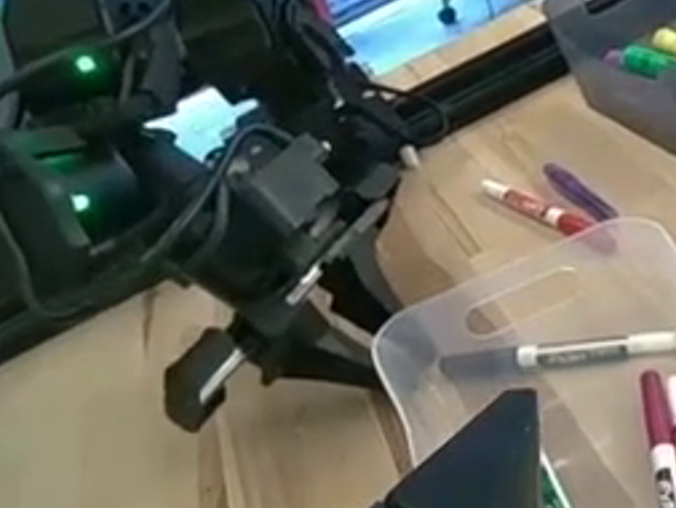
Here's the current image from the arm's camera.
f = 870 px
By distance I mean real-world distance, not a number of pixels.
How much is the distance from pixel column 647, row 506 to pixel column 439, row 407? 0.132 meters
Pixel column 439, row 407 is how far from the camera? 0.449 meters
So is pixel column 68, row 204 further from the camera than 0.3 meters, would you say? yes
